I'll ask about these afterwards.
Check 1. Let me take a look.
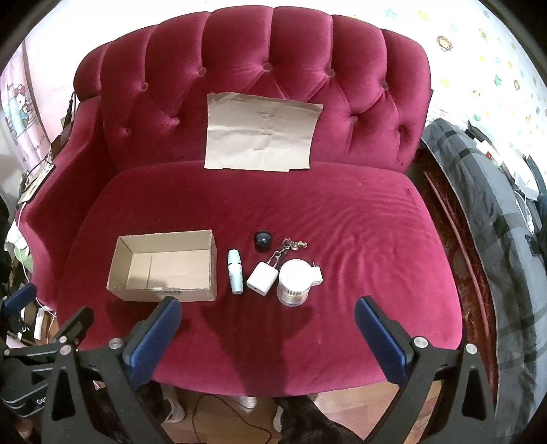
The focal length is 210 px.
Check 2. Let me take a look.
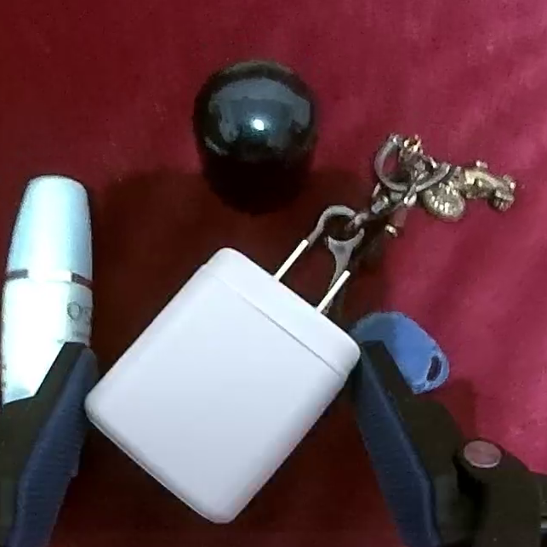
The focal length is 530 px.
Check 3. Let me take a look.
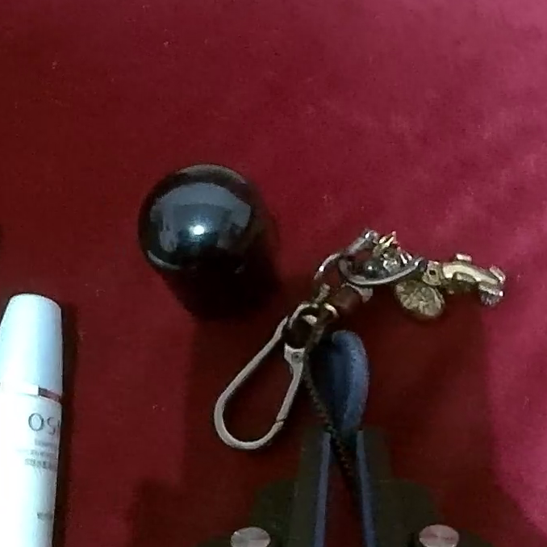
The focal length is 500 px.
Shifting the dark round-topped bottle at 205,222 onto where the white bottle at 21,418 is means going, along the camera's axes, 5.6cm left, 5.4cm down and 0.7cm back.
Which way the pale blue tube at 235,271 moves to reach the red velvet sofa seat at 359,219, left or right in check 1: right.
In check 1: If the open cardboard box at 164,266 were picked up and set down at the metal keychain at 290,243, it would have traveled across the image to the right.
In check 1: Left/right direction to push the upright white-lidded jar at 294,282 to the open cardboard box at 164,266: left.
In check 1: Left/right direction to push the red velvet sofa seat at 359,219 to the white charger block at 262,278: left.
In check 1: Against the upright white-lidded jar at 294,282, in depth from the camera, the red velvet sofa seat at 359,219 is farther.
